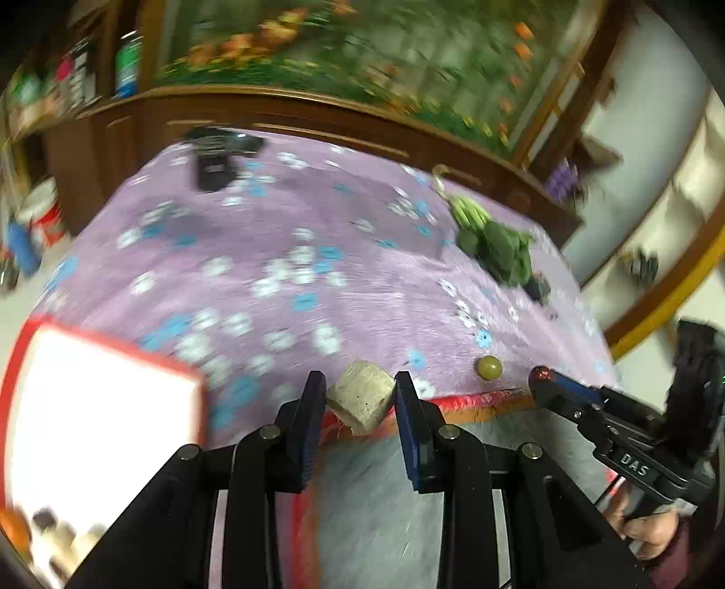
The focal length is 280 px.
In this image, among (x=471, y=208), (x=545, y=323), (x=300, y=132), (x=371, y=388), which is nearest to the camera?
(x=371, y=388)

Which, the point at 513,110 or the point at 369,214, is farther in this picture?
the point at 513,110

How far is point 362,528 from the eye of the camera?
0.141 meters

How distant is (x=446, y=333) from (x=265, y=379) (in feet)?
0.586

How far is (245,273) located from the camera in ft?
0.800

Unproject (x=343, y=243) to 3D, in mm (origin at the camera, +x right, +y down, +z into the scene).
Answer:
(-19, -72, 311)

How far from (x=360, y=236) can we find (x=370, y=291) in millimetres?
87

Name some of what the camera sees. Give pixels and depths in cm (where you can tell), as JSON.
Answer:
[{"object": "single green grape", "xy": [488, 367], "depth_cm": 24.6}, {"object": "purple flowered cloth", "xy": [281, 235], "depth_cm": 29.0}, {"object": "red-rimmed white tray", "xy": [113, 348]}]

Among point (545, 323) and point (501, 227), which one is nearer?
point (501, 227)

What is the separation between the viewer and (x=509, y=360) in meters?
0.274

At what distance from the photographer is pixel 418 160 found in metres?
1.093

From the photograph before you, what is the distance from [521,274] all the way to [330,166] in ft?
1.143

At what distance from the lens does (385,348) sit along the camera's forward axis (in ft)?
0.795

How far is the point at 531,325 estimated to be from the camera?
336mm

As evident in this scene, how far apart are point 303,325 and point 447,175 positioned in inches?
47.82

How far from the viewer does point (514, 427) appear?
0.222 meters

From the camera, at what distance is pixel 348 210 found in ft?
1.175

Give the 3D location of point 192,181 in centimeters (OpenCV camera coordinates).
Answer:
(-23.0, -17.3, 30.6)
